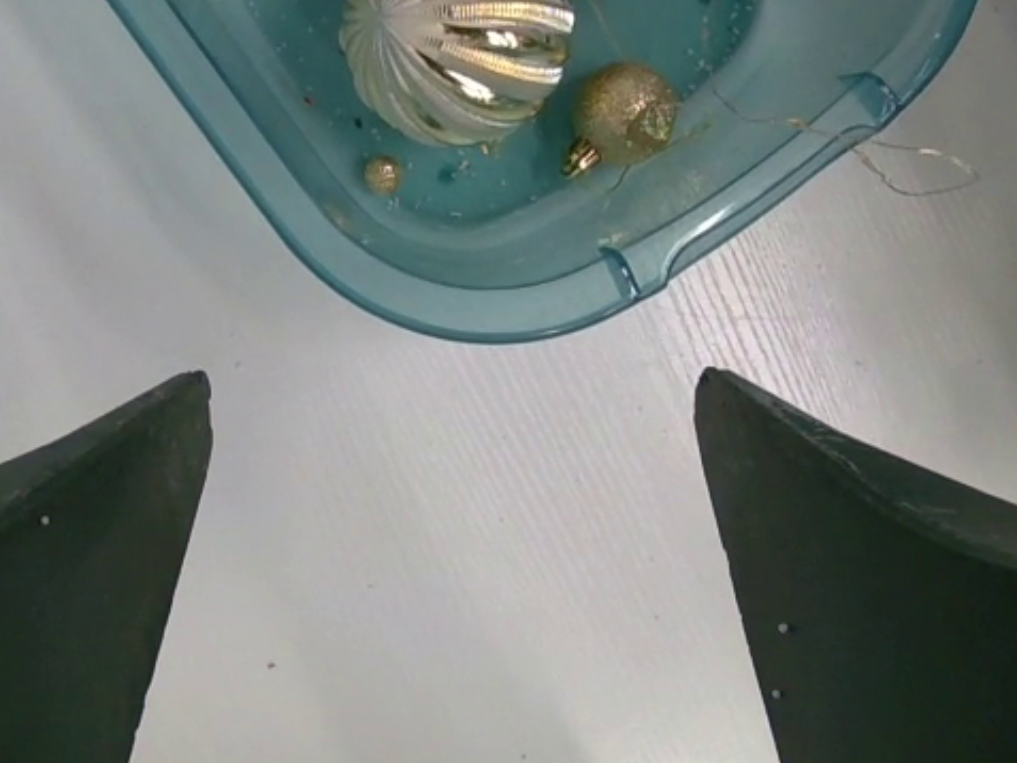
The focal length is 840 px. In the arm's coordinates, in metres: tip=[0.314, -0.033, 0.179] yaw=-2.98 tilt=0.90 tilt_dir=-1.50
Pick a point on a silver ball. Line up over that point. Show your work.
Silver ball: at (457, 20)
Where the gripper would land: (408, 341)
Gap right in the image: about 0.011 m
Gap up in the image: about 0.100 m
Image right, in the arm's axes = (cos(yaw), sin(yaw)) = (cos(-2.98), sin(-2.98)) = (-0.987, -0.161)
Image up, in the arm's axes = (-sin(yaw), cos(yaw)) = (0.161, -0.987)
Move = gap right * image right + gap up * image up = 0.011 * (-0.987, -0.161) + 0.100 * (0.161, -0.987) = (0.005, -0.100) m
New position = tip + move = (0.314, -0.033) + (0.005, -0.100) = (0.319, -0.133) m
Length of the move = sqrt(0.005^2 + (-0.100)^2) = 0.100 m
Already lined up (within 0.02 m)? 0.100 >= 0.02, so no
